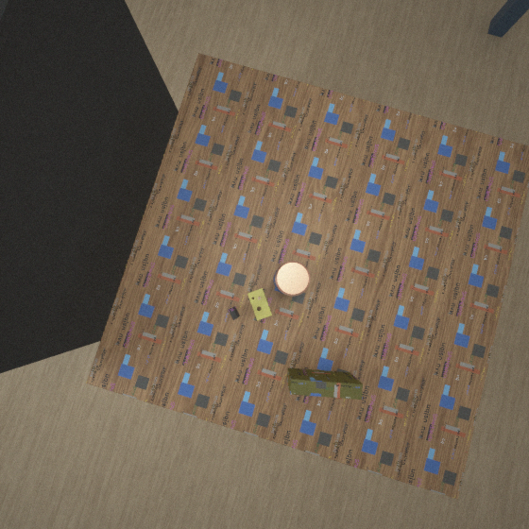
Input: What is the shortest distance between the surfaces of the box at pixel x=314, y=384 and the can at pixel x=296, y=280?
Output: about 6.8 inches
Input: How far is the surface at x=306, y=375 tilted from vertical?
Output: about 0°
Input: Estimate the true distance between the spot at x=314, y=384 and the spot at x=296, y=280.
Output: about 8.8 inches
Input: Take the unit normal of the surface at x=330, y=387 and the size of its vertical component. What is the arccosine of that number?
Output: about 1°
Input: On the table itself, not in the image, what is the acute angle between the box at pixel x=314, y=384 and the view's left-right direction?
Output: about 4°
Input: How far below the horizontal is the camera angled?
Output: about 85°
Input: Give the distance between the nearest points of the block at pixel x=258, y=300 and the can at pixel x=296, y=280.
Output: about 1.2 inches
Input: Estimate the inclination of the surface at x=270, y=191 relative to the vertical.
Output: about 90°
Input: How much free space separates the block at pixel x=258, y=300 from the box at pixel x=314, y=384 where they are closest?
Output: about 5.2 inches
